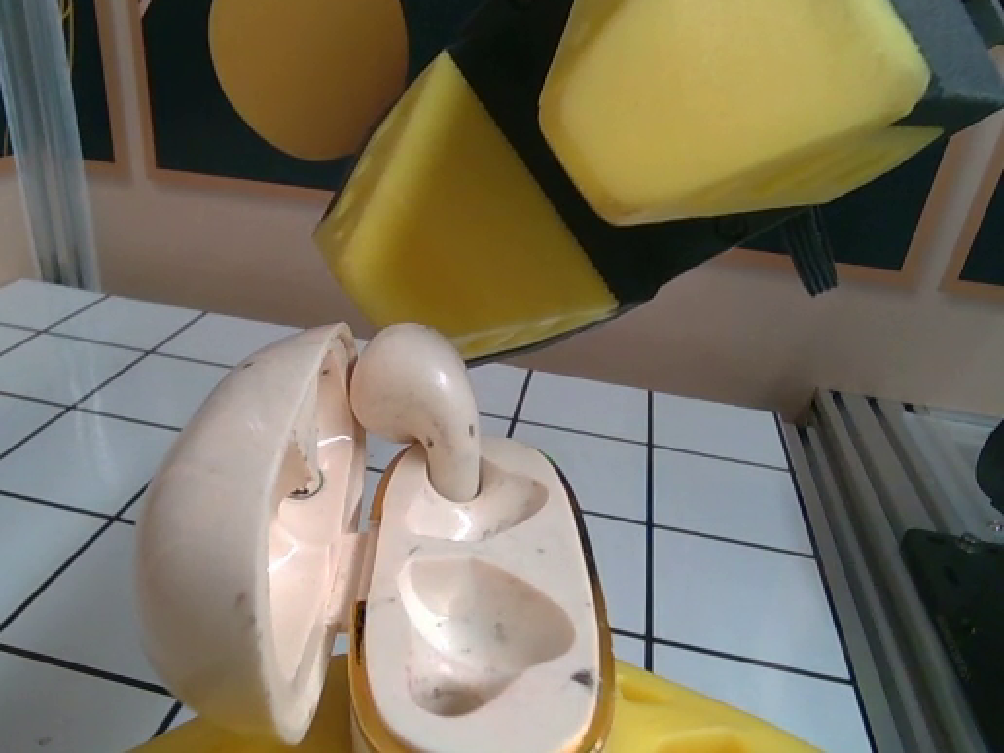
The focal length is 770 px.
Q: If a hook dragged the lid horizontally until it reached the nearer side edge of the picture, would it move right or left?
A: left
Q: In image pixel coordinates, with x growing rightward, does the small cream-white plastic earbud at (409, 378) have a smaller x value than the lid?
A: no
